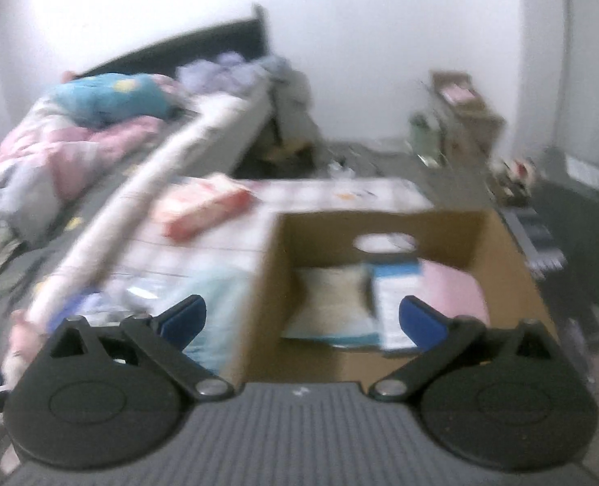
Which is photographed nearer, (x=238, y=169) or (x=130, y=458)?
(x=130, y=458)

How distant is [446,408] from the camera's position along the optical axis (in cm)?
4.9

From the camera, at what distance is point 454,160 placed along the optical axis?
4.945 ft

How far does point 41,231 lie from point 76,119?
59.9cm

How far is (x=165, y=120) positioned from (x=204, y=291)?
3.583 feet

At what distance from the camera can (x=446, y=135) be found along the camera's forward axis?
57.34 inches

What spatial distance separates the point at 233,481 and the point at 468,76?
2.083 metres

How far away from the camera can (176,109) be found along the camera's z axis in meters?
1.193

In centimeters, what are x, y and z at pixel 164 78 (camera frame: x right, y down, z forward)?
(-71.5, -86.1, 131.5)

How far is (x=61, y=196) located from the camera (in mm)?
667

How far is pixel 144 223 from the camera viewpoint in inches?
23.83

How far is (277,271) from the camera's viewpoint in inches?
13.63

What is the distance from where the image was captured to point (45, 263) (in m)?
0.483

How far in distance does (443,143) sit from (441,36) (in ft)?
2.283

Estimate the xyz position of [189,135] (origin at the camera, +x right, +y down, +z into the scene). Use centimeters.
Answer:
(-37.0, -35.6, 92.1)

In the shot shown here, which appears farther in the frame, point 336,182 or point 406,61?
point 406,61

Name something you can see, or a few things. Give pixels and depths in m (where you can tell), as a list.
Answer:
- cardboard box [378, 223]: 0.363 m
- pale bag [329, 300]: 0.365 m
- blue-and-white packet [394, 300]
